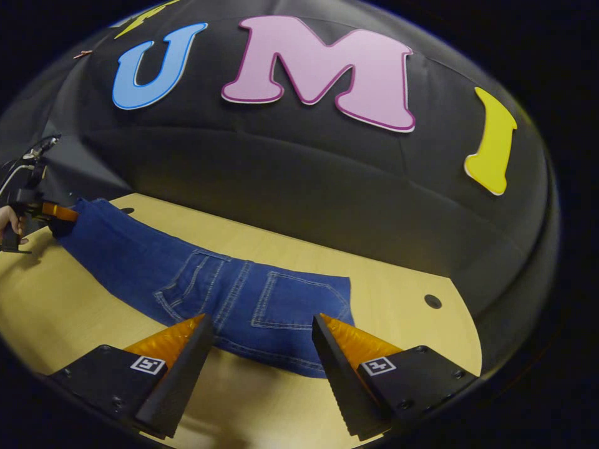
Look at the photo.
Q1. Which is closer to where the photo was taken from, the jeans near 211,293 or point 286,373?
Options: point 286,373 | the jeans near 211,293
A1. point 286,373

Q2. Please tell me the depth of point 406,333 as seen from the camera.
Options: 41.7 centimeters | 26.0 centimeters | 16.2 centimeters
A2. 26.0 centimeters

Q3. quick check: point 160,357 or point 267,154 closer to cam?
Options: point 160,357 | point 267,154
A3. point 160,357

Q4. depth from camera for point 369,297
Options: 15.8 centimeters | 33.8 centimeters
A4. 33.8 centimeters

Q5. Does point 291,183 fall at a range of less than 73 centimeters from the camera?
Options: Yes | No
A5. Yes

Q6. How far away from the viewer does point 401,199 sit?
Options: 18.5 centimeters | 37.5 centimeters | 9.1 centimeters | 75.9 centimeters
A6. 37.5 centimeters

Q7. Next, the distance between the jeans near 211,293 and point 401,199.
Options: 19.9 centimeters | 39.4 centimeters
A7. 39.4 centimeters

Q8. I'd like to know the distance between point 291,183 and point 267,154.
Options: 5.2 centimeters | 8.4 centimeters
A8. 8.4 centimeters

